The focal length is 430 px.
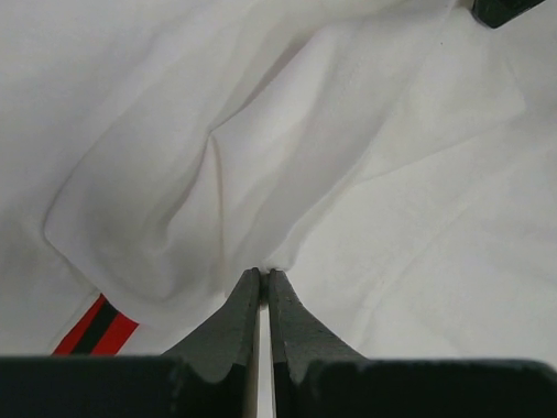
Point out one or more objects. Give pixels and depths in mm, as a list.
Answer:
- white t-shirt (244,156): 166 mm

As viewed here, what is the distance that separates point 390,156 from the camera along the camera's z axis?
18.7cm

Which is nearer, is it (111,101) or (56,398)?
(56,398)

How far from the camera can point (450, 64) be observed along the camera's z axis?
0.606 feet

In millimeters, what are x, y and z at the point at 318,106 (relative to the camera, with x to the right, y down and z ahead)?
(16, -40, 173)

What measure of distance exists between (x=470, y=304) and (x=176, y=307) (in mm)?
143

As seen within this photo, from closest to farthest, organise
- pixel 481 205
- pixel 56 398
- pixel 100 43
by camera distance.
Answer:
pixel 56 398
pixel 100 43
pixel 481 205

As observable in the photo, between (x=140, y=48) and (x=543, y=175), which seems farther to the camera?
(x=543, y=175)

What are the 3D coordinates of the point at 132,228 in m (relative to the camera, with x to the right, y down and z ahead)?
(-0.057, 0.008, 0.167)

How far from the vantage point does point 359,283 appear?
7.72 inches

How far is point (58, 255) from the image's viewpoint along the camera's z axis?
0.164 m

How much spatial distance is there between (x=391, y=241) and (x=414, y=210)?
0.057 ft

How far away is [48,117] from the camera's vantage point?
15.3 cm

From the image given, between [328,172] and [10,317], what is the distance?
0.137 meters

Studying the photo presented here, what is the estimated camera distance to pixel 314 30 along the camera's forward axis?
0.172 meters

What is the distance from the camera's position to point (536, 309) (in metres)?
0.223

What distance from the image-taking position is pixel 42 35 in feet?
0.489

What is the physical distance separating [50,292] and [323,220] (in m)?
0.113
